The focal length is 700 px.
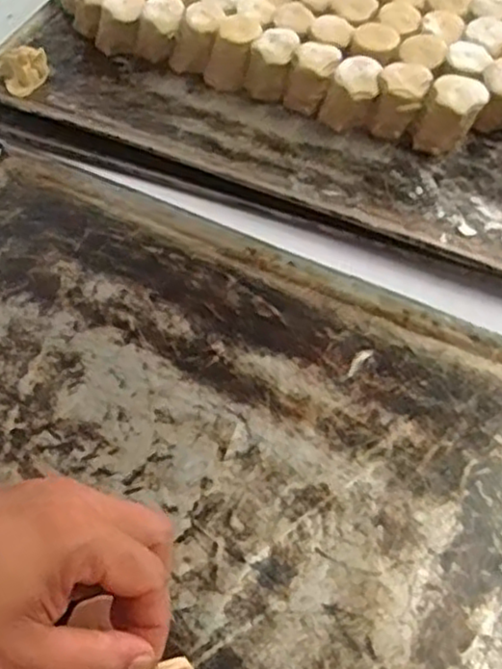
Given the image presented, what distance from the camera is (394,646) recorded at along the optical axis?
0.326 meters

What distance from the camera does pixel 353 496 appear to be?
372 mm

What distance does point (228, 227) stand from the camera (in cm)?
48.2

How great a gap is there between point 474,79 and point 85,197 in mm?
270

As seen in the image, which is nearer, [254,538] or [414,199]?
[254,538]

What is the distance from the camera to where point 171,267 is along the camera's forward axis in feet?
1.518

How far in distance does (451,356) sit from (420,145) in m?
0.168

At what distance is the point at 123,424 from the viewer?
15.37 inches

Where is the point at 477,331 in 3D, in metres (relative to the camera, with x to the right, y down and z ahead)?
(0.126, 0.000, 0.431)

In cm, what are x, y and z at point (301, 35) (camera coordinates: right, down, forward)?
(3.1, -21.2, 53.1)

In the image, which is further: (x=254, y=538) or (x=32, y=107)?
(x=32, y=107)

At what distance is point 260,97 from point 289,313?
0.641 ft

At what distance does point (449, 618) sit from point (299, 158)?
1.031 ft

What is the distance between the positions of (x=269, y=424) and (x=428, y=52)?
0.958 ft

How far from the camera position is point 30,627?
249 mm

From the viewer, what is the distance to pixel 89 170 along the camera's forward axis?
508mm

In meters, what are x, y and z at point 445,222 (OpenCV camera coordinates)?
(0.118, -0.068, 0.472)

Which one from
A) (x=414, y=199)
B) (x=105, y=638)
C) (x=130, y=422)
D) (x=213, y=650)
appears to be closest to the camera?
(x=105, y=638)

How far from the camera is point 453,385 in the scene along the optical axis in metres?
0.410

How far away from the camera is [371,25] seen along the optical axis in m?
0.535

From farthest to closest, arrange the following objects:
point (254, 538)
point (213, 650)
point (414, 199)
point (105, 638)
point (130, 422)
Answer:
1. point (414, 199)
2. point (130, 422)
3. point (254, 538)
4. point (213, 650)
5. point (105, 638)

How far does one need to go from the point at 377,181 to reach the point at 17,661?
0.376 metres

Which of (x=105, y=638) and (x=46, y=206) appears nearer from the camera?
(x=105, y=638)
